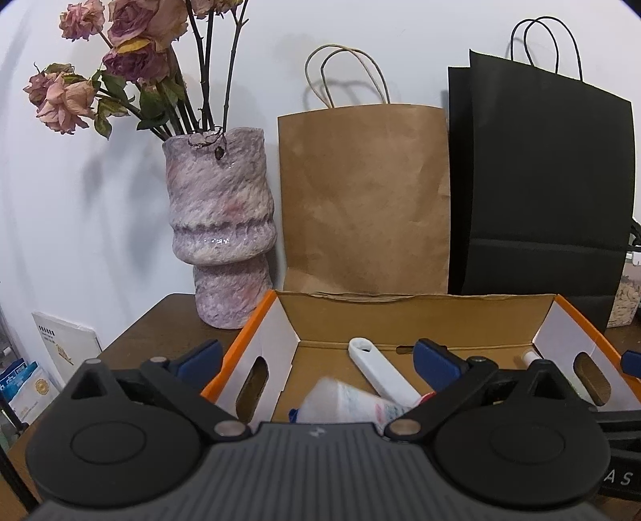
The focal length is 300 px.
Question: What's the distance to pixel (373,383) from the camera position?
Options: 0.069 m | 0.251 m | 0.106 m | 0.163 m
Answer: 0.251 m

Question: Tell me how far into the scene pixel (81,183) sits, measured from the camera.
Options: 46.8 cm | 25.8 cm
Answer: 46.8 cm

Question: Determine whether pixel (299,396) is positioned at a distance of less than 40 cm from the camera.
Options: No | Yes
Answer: Yes

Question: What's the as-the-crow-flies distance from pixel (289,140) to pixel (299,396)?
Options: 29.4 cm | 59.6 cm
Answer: 29.4 cm

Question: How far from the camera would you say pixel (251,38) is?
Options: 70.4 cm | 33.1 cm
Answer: 33.1 cm

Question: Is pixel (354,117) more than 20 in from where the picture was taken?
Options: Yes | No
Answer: No

